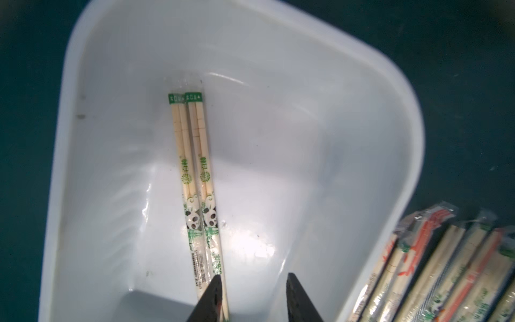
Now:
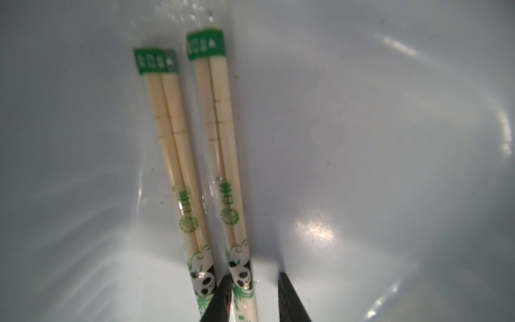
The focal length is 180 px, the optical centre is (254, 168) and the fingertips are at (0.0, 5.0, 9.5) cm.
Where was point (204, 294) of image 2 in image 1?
[193, 228]
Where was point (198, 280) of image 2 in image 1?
[189, 216]
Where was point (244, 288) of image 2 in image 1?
[214, 226]
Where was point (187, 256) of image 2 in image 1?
[184, 198]
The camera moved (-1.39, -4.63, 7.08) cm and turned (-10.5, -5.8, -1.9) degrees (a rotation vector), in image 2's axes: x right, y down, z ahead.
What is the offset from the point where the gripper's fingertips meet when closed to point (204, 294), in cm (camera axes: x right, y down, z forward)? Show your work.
Same point in image 1: (193, 228)
Lens distortion: small
Corrected for the turn = (193, 228) rotated by (10.5, 5.8, 1.9) degrees = (213, 190)
Disparity in y = 190 - 294 = -104 px
Pixels from centre = 190 - 168 = 22 px
Depth = (focal length * move down - pixels from centre * move ahead) / disparity = (180 * (-4.63) - 22 * 7.08) / (-104) = (-833.4 - 155.76) / (-104) = -989.16 / (-104) = 9.5 cm
Right of the camera ~ -2.6 cm
Down from the camera ~ 6.2 cm
Offset = (right, down, depth) - fingertips = (-2.6, 6.2, 9.5) - (0.0, 5.0, 9.5) = (-2.6, 1.2, 0.0) cm
Between the fingers? maybe
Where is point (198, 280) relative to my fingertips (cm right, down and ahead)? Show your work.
Same point in image 1: (189, 216)
Lens distortion: small
Corrected for the turn = (189, 216) rotated by (10.5, 5.8, 1.9) degrees = (210, 179)
Disparity in y = 179 - 280 = -101 px
Pixels from centre = 179 - 168 = 11 px
Depth = (focal length * move down - pixels from centre * move ahead) / disparity = (180 * (-4.63) - 11 * 7.08) / (-101) = (-833.4 - 77.88) / (-101) = -911.28 / (-101) = 9.0 cm
Right of the camera ~ -2.8 cm
Down from the camera ~ 5.2 cm
Offset = (right, down, depth) - fingertips = (-2.8, 5.2, 9.0) - (0.0, 5.0, 9.5) = (-2.8, 0.2, -0.5) cm
Between the fingers? maybe
